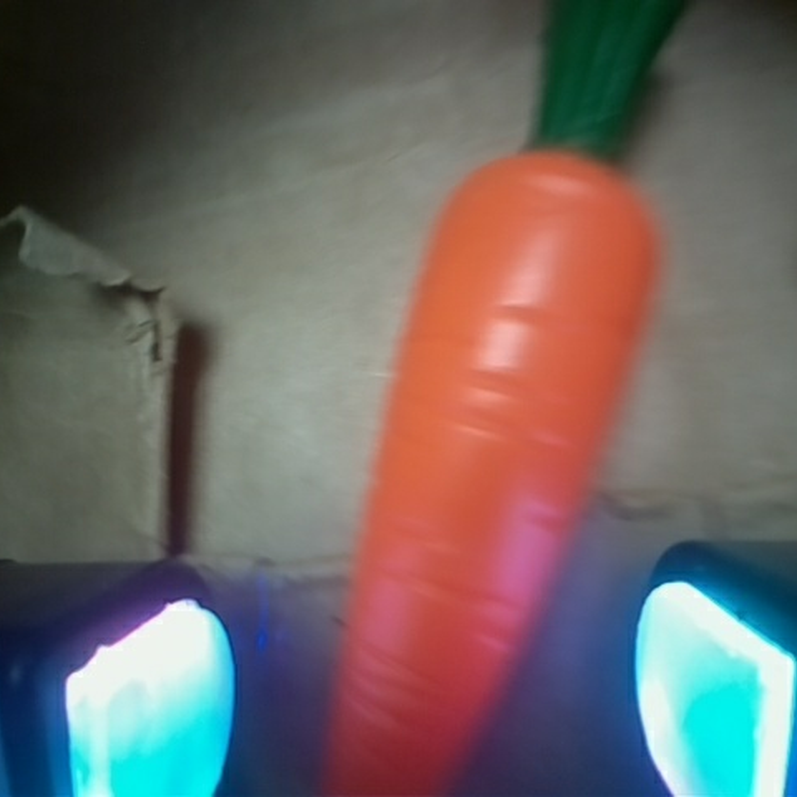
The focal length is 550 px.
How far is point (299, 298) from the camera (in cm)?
8.2
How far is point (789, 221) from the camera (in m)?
0.077
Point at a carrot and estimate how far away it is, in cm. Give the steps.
Location: (540, 264)
Opposite edges: (398, 367), (609, 426)
Size in the image = √((609 − 398)² + (426 − 367)²) = 219 px
True size ≈ 2.5 cm
Depth = focal length × true size / size in the image = 550 × 2.5 / 219 = 6.3 cm
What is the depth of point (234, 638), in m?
0.076
